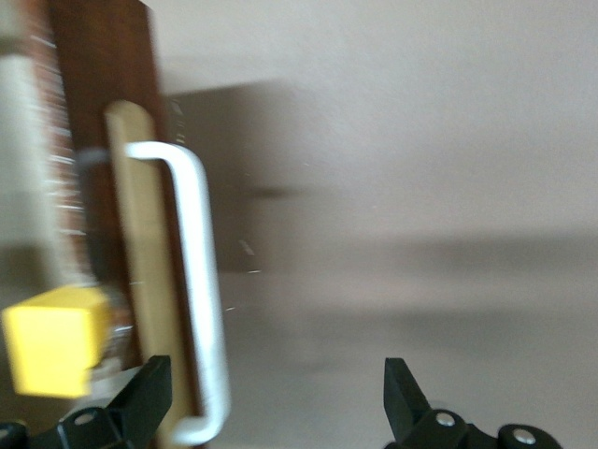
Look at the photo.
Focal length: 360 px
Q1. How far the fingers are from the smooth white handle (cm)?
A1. roughly 7.8 cm

